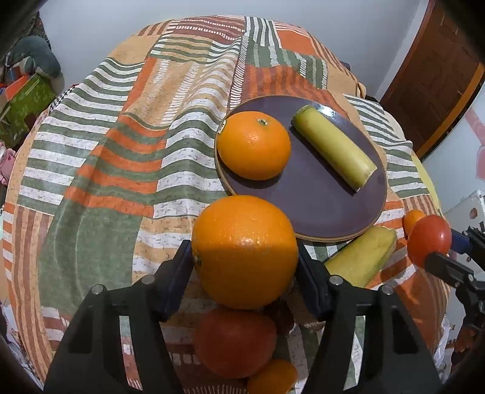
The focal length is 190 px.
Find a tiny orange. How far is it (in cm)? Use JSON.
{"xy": [253, 142], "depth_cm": 13.4}
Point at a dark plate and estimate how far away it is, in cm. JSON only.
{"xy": [324, 211], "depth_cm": 15.8}
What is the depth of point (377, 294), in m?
0.060
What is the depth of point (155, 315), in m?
0.056
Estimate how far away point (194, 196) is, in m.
0.144
